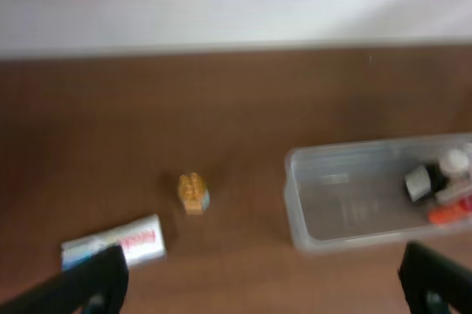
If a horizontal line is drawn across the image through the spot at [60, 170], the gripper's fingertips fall below it.
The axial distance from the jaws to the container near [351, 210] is 0.301 metres.
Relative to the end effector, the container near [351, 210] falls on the right.
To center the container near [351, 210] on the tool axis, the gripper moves 0.137 metres to the right and 0.205 metres down.
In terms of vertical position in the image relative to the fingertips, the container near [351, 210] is further up.
